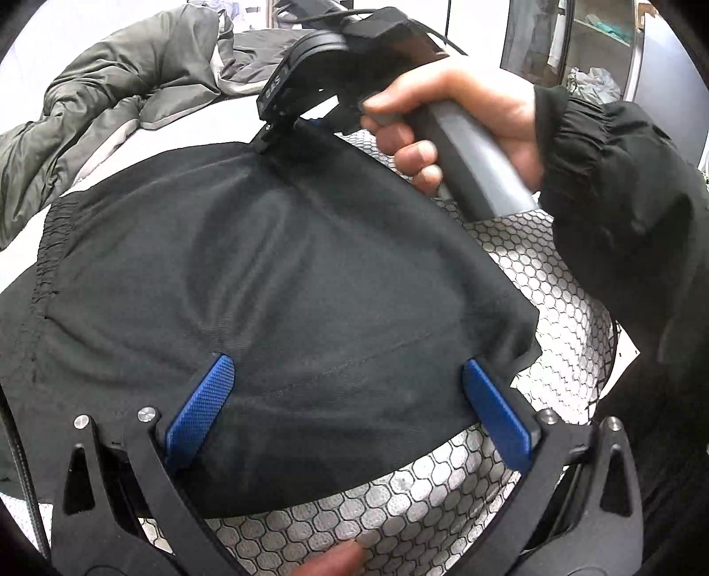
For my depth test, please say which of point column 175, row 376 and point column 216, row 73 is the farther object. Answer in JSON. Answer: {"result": "point column 216, row 73"}
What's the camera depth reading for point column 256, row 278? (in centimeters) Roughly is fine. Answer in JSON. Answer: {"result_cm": 14}
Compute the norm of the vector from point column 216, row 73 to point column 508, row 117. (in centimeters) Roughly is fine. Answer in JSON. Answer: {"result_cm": 61}
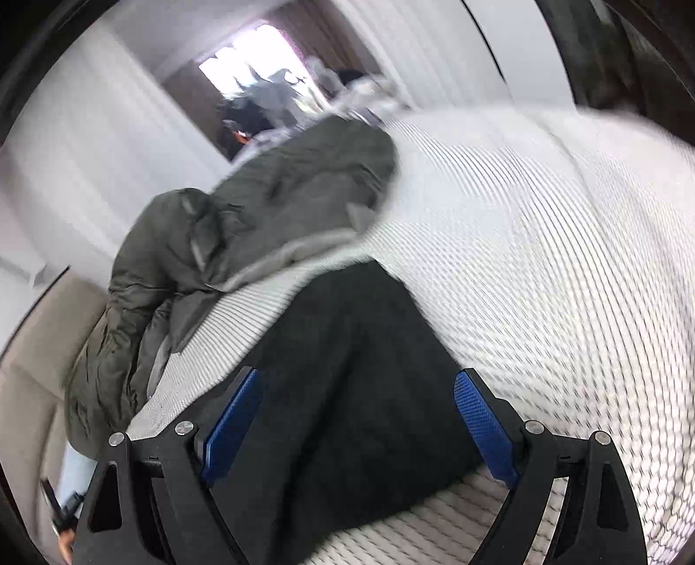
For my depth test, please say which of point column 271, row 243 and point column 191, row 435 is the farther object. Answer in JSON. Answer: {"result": "point column 271, row 243"}
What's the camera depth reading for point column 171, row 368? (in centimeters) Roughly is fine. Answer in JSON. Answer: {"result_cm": 52}
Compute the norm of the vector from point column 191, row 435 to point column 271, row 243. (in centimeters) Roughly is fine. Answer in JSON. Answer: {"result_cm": 41}
